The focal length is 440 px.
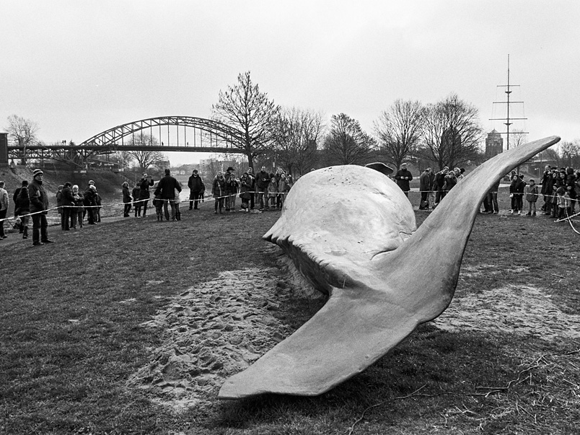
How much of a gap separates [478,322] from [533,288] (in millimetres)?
2036

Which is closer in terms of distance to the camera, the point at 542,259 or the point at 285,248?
the point at 285,248

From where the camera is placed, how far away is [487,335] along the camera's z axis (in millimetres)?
4744

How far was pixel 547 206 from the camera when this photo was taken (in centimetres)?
1783

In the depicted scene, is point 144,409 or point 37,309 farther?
point 37,309

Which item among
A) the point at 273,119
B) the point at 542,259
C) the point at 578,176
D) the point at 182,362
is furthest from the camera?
the point at 273,119

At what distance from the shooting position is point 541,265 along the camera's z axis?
8117 millimetres

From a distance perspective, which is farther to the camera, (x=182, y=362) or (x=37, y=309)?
(x=37, y=309)

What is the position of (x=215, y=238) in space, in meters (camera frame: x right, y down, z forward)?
(-2.04, 0.57, 11.98)

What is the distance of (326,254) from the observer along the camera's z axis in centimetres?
477

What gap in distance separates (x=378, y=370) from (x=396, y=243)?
161cm

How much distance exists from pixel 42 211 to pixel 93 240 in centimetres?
166

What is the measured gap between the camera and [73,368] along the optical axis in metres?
4.21

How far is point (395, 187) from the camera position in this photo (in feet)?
23.2

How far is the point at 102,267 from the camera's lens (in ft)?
28.8

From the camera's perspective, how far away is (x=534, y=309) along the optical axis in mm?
5582

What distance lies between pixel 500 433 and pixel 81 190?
224 ft

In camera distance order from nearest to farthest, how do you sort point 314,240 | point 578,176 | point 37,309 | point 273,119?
point 314,240 → point 37,309 → point 578,176 → point 273,119

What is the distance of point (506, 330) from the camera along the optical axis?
4.89 metres

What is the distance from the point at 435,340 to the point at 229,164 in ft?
244

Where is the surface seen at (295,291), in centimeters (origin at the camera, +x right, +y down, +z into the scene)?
(8, 109, 642)

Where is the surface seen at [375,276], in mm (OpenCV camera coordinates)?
(775, 535, 3927)

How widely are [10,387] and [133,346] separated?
3.77 feet
